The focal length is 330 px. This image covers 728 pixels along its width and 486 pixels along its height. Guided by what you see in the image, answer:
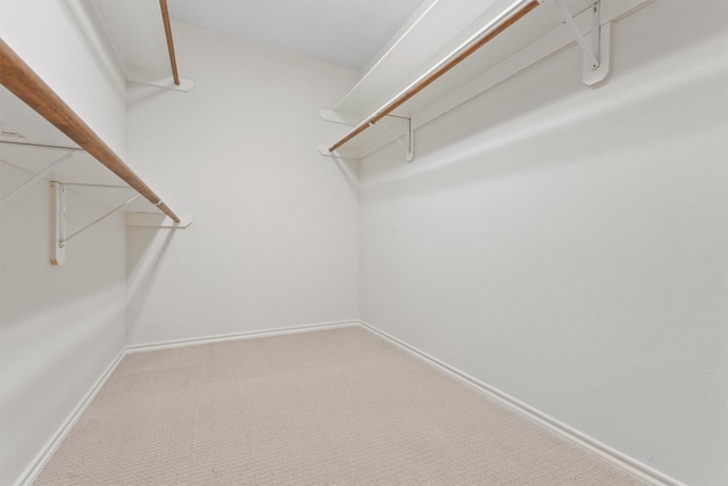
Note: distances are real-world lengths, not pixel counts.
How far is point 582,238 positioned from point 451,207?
2.46 feet

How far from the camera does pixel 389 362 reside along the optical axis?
204 cm

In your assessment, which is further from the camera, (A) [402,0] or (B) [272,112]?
(B) [272,112]

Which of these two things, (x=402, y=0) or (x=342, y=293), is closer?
(x=402, y=0)

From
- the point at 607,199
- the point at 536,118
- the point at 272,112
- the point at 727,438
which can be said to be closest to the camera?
the point at 727,438

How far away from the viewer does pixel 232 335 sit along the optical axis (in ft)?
8.17

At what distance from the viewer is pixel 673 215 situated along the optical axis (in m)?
0.98

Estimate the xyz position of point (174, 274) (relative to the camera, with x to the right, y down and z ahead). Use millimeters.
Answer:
(-1327, 223, 2346)

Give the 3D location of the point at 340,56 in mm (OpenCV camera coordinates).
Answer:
(-190, -1524, 2734)

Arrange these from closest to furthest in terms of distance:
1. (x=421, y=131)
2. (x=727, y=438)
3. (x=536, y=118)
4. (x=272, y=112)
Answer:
1. (x=727, y=438)
2. (x=536, y=118)
3. (x=421, y=131)
4. (x=272, y=112)

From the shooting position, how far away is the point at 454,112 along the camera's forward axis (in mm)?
1849

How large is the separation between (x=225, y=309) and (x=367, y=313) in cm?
111

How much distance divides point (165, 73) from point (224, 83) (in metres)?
0.38

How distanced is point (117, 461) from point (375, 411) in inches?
36.9

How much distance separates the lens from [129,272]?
7.34 ft

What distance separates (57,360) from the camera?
123cm

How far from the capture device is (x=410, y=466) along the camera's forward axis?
110cm

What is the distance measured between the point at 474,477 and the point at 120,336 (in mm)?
2156

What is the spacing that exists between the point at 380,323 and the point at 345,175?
127 centimetres

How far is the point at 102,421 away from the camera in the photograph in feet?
4.46

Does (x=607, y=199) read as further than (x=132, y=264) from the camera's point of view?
No

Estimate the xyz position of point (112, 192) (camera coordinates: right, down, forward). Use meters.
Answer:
(-1.03, -0.21, 1.37)

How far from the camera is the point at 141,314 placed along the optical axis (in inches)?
89.3
